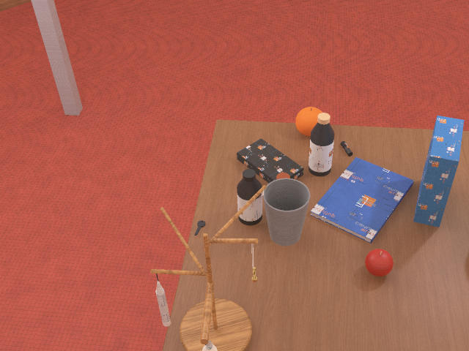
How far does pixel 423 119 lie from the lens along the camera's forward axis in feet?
9.322

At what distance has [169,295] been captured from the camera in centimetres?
215.1

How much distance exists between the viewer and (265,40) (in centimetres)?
343.4

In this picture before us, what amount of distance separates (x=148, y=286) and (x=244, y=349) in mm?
1080

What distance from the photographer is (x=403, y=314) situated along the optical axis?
121.2 centimetres

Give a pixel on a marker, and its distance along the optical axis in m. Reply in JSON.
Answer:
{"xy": [163, 305], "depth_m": 1.080}

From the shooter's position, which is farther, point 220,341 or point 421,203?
point 421,203

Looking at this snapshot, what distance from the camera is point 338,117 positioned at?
9.449 feet

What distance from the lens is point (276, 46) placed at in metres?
3.382

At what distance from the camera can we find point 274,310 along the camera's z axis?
1232mm

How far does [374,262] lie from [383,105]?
1.819 m

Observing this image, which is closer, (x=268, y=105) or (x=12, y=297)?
(x=12, y=297)

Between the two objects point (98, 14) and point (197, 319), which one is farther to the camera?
point (98, 14)

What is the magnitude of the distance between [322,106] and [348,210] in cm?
160.6

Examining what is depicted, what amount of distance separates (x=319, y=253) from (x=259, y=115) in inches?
65.02

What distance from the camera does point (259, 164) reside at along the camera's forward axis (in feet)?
5.005

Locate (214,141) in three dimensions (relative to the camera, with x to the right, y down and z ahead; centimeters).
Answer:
(-5.6, -9.5, 164.2)

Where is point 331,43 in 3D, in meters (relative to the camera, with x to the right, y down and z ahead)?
(0.559, -0.761, 3.382)
